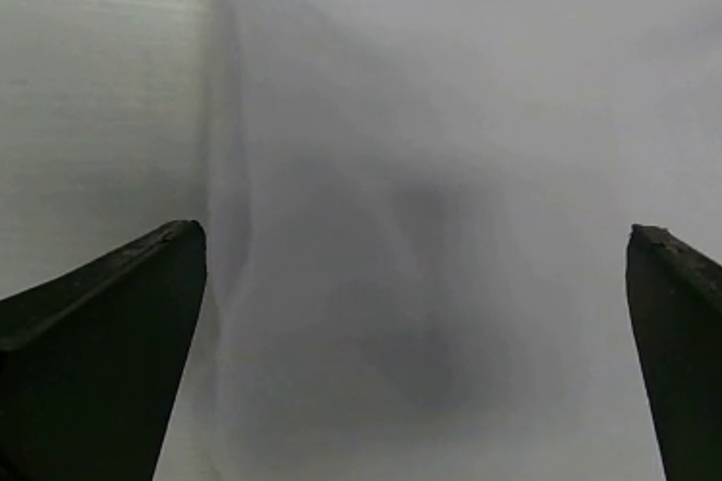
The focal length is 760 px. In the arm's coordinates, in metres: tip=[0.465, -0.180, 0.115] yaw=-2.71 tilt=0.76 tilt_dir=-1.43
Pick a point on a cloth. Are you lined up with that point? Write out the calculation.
Cloth: pixel (446, 134)
Where the gripper would land if it went straight down: (345, 159)
Gap right in the picture ≈ 0.033 m
Gap up in the picture ≈ 0.008 m
Picture right, in the arm's axes = (cos(yaw), sin(yaw)) = (cos(-2.71), sin(-2.71)) = (-0.908, -0.418)
Picture up, in the arm's axes = (-sin(yaw), cos(yaw)) = (0.418, -0.908)
Move = gap right × picture right + gap up × picture up = 0.033 × (-0.908, -0.418) + 0.008 × (0.418, -0.908) = (-0.027, -0.021) m
New position = tip + move = (0.465, -0.180) + (-0.027, -0.021) = (0.438, -0.201) m
Distance to move = √((-0.027)² + (-0.021)²) = 0.034 m
Lined up (within 0.02 m)? 0.034 ≥ 0.02, so no
